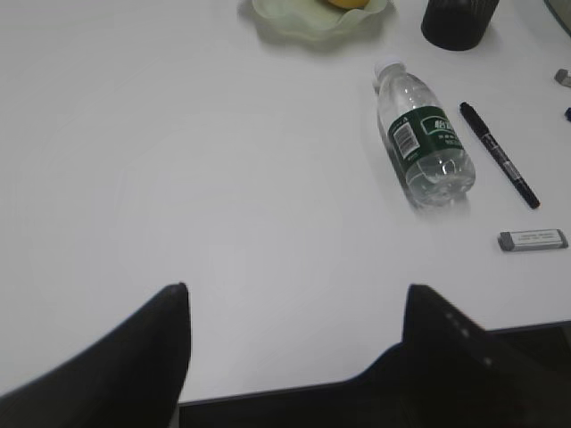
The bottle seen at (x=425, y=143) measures 7 centimeters across.
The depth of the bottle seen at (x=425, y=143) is 40 centimeters.
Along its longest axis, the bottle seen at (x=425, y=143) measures 16 centimeters.
